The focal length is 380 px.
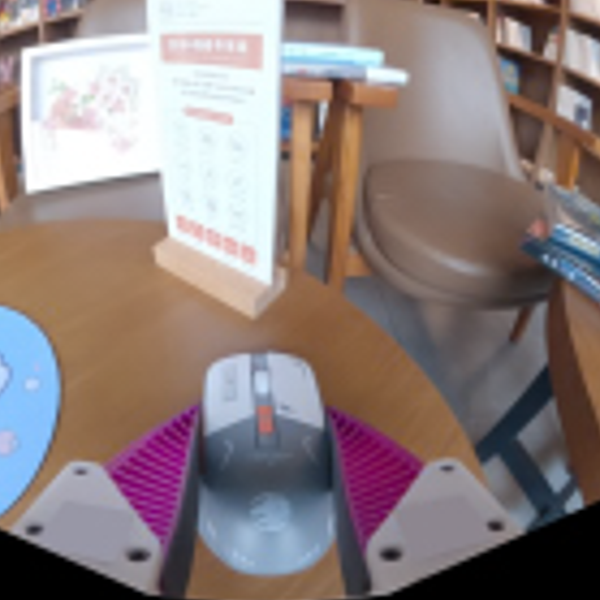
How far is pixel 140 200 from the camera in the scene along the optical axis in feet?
1.792

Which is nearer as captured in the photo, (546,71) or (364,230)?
(364,230)

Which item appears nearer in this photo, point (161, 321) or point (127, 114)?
point (161, 321)

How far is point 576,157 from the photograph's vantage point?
666mm

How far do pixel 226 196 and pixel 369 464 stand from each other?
0.185 m

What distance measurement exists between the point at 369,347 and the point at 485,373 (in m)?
0.846

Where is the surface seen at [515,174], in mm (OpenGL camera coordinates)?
(573, 309, -831)

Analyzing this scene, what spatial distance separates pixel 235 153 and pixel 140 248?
151mm

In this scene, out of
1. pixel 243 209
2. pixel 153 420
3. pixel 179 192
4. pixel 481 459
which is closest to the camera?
pixel 153 420

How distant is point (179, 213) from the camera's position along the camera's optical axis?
273 mm

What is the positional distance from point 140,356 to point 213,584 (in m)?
0.152

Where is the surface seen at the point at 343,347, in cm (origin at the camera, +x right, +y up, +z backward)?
(2.9, -3.2, -25.4)

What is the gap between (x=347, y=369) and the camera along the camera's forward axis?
0.241 meters

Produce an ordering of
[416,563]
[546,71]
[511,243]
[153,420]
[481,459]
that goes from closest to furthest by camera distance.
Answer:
[416,563], [153,420], [511,243], [481,459], [546,71]

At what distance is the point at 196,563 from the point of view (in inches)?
5.60

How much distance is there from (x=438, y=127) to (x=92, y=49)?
774 mm

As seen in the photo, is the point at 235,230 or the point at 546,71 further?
the point at 546,71

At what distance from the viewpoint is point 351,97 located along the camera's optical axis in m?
0.457

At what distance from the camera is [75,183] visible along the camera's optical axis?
22.67 inches

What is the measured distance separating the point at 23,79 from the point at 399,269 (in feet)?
2.473

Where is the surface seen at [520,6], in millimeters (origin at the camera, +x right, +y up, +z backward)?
(1516, 1830, -1526)

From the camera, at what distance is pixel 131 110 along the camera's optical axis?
59.0cm

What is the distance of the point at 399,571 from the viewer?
0.061 metres
